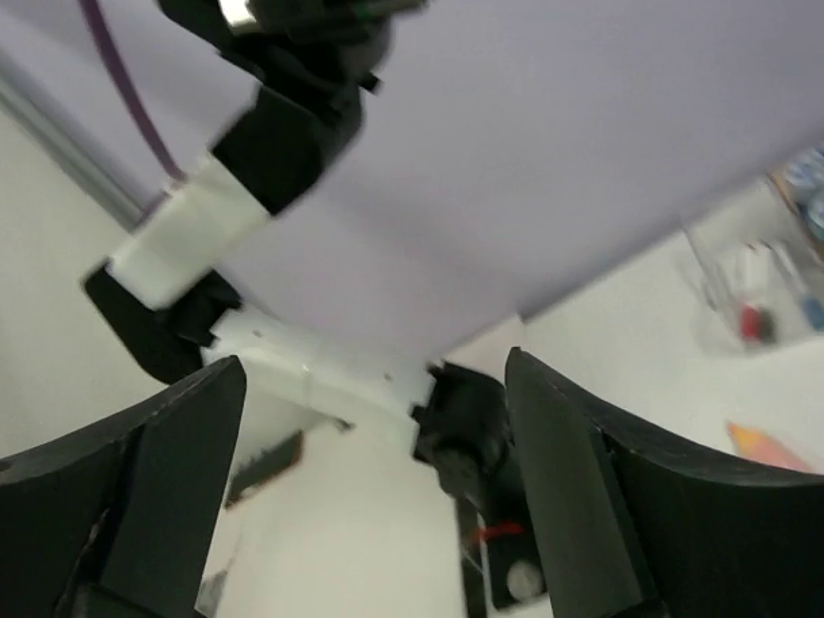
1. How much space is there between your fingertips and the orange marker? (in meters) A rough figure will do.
0.36 m
